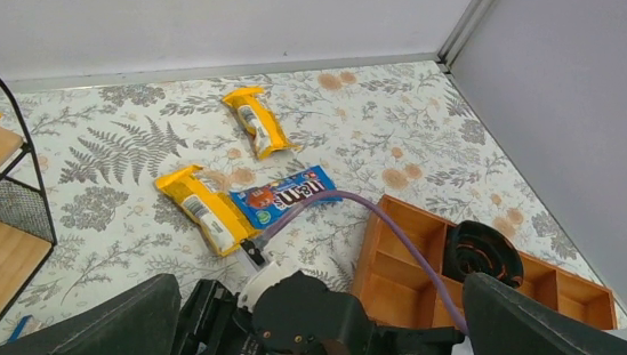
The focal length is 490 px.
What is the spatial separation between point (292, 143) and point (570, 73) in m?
0.47

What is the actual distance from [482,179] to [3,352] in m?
0.77

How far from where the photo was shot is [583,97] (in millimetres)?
778

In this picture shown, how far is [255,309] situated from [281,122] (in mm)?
436

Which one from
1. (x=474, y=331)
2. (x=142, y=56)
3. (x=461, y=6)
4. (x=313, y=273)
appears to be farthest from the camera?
(x=461, y=6)

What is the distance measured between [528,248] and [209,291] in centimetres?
51.3

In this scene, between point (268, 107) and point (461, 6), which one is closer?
point (268, 107)

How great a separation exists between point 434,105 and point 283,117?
289 mm

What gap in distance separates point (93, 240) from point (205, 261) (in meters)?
0.12

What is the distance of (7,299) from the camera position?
450mm

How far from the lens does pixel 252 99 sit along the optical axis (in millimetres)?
694

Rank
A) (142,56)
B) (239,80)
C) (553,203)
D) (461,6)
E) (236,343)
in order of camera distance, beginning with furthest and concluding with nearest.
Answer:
(461,6) → (553,203) → (239,80) → (142,56) → (236,343)

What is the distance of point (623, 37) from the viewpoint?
71.5 cm

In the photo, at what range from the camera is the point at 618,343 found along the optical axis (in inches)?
3.37

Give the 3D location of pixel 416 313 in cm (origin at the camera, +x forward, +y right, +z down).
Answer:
(57.9, 12.4, 16.4)

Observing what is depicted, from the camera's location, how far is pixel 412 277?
586 mm

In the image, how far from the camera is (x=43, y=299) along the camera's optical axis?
0.47 metres

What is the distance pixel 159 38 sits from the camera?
0.68 m

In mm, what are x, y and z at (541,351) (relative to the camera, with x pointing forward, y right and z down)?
(91, 44, 34)

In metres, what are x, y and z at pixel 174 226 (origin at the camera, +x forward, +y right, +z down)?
(0.563, -0.158, 0.057)

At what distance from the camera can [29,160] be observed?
557mm

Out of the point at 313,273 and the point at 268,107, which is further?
the point at 268,107

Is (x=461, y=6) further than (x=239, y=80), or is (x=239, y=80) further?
(x=461, y=6)
